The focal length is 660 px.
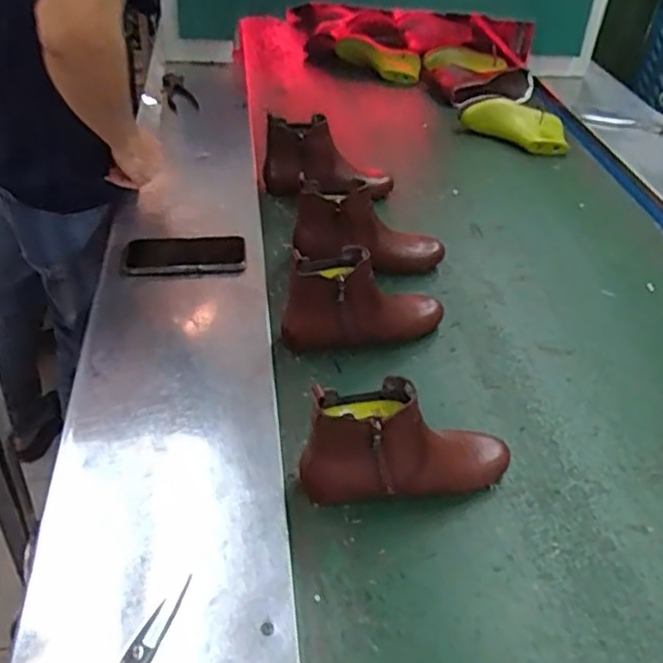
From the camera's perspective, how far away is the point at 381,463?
66.7cm

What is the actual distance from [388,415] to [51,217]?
0.690m

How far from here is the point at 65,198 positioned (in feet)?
3.380

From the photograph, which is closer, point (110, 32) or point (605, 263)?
point (110, 32)

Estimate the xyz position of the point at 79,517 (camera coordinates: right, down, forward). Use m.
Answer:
(-0.237, 0.175, 0.622)

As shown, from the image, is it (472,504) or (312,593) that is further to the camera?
(472,504)

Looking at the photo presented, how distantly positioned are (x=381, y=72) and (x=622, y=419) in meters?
1.123

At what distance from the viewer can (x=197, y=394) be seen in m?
0.763

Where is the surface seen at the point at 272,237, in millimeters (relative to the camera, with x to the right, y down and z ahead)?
(-95, -152, 1068)

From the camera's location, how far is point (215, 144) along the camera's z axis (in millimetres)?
1256

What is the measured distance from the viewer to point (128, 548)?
609 mm

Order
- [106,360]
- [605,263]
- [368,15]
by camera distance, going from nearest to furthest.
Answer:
[106,360]
[605,263]
[368,15]

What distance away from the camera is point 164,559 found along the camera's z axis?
609 millimetres

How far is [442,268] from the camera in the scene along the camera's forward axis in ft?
3.449

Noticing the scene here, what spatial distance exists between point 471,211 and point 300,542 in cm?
75.4

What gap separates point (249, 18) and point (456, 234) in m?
0.884

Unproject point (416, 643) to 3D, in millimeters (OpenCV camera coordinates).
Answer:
(76, 281, 595)

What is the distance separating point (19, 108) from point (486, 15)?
110.2 centimetres

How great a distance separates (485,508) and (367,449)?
161 mm

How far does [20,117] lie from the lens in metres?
1.097

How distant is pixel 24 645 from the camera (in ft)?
1.730

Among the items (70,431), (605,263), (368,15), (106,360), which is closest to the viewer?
(70,431)

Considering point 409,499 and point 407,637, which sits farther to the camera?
point 409,499
